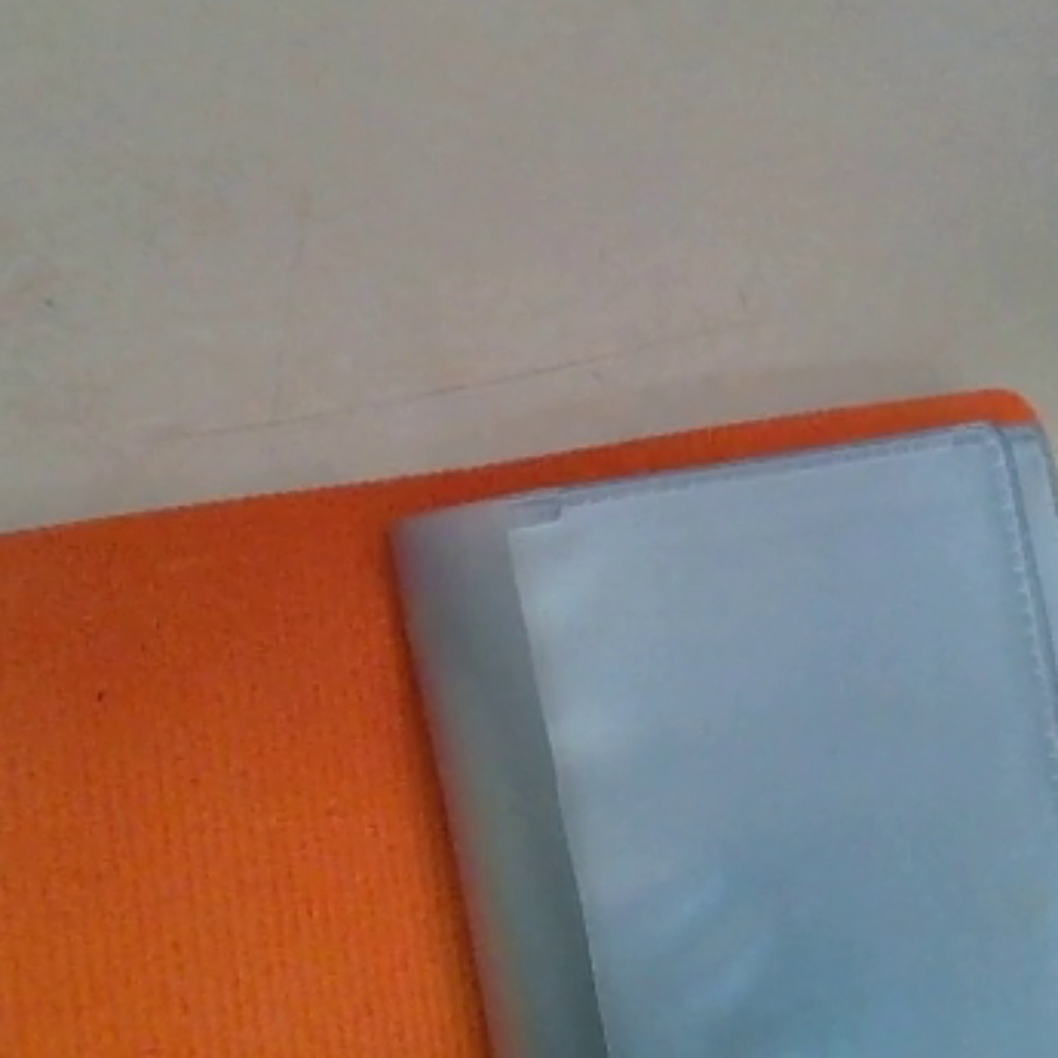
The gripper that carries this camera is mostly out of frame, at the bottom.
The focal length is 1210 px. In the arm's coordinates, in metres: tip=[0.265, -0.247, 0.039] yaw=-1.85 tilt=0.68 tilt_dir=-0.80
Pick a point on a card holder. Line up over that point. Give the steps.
Card holder: at (774, 768)
Spot straight below the gripper: (472, 991)
Error right in the picture ≈ 0.027 m
Error up in the picture ≈ 0.020 m
Picture right, in the arm's axes = (cos(yaw), sin(yaw)) = (cos(-1.85), sin(-1.85)) = (-0.276, -0.961)
Picture up, in the arm's axes = (-sin(yaw), cos(yaw)) = (0.961, -0.276)
Move = error right * picture right + error up * picture up = 0.027 * (-0.276, -0.961) + 0.020 * (0.961, -0.276) = (0.012, -0.031) m
Goal = tip + move = (0.265, -0.247) + (0.012, -0.031) = (0.277, -0.278) m
Distance to move = sqrt(0.012^2 + (-0.031)^2) = 0.033 m
Already lined up (within 0.02 m)? 0.033 >= 0.02, so no
